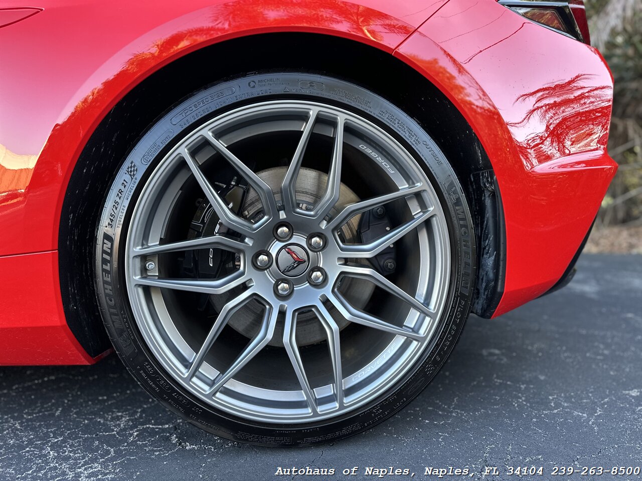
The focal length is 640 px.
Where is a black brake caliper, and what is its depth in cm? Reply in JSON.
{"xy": [212, 227], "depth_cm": 130.2}
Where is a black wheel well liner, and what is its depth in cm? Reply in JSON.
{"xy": [267, 58], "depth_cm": 122.5}
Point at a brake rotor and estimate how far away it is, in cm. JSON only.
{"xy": [350, 235], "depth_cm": 134.9}
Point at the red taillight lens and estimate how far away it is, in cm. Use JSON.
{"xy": [542, 16], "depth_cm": 123.0}
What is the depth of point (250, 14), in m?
1.134
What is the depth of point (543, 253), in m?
1.221
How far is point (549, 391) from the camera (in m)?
1.429
